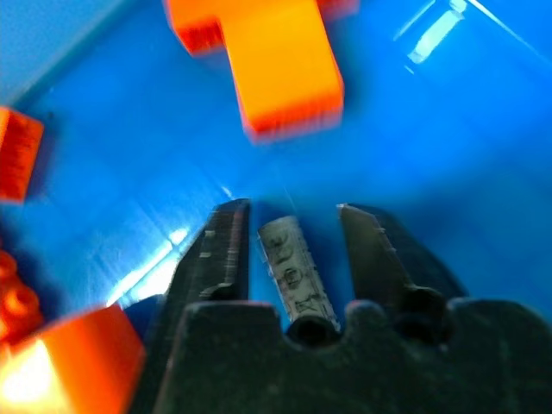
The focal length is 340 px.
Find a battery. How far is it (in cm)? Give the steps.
Position in the image: (292, 269)
Edges: (278, 287), (317, 271)
Size in pixels = √((317 − 278)² + (287 − 271)²) = 42 px
Actual size ≈ 1.4 cm
Depth = focal length × actual size ÷ size in pixels = 340 × 1.4 ÷ 42 = 11.3 cm
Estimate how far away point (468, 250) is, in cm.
10.6
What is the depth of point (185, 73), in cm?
12.6
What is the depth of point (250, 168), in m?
0.12
